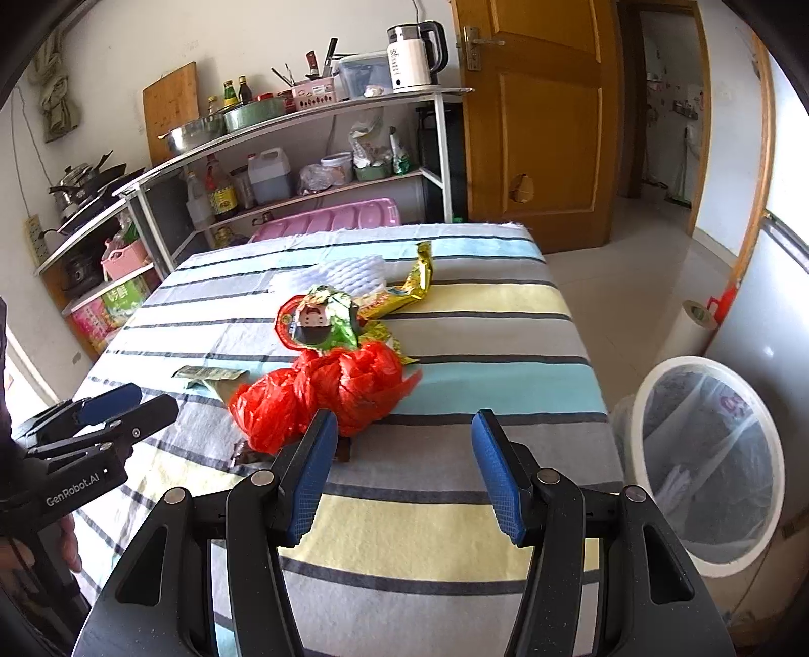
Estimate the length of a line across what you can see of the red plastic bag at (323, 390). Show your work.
Real size ≈ 5.7 cm
Opposite edges: (302, 351), (349, 435)
Apparent size = √((349 - 302)² + (435 - 351)²) = 96 px
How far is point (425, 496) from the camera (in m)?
0.155
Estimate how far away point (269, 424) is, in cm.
15.0
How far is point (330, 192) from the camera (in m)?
1.081
